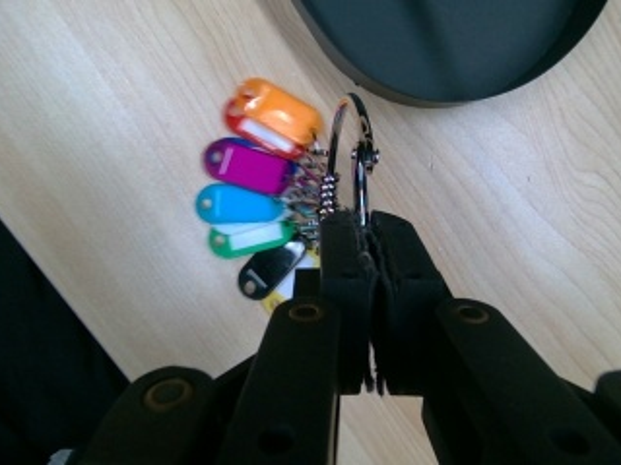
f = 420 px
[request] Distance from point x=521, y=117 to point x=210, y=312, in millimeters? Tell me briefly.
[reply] Best guess: 206 millimeters.
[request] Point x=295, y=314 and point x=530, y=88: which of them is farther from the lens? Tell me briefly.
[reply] Looks like point x=530, y=88.
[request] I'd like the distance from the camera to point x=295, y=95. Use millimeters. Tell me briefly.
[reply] Maybe 225 millimeters.
